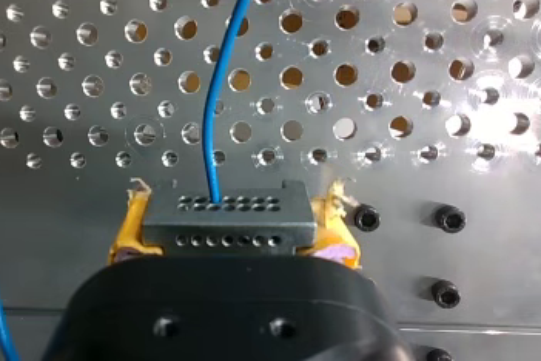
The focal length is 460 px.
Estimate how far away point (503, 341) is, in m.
0.185
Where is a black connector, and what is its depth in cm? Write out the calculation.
Location: (447, 296)
Edges: (446, 281), (446, 307)
Apparent size = 307 - 281 = 26 px
Physical size ~ 1.1 cm
Distance from the camera = focal length * physical size / apparent size = 460 * 1.1 / 26 = 19.5 cm
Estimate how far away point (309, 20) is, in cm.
17.2
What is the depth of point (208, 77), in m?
0.181
